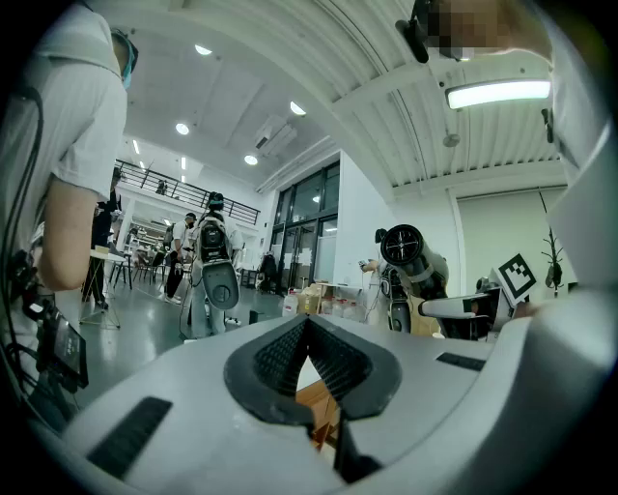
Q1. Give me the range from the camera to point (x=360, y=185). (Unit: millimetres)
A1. Approximately 3150 mm.

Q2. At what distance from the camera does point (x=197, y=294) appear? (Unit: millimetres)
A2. Approximately 1255 mm.

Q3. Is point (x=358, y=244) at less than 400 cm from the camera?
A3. Yes.

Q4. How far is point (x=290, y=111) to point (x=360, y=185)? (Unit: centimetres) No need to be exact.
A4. Approximately 333 cm.

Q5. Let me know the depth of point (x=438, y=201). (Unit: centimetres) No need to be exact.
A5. Approximately 188 cm.

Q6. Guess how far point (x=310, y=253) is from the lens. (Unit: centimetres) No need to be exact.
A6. Approximately 425 cm.

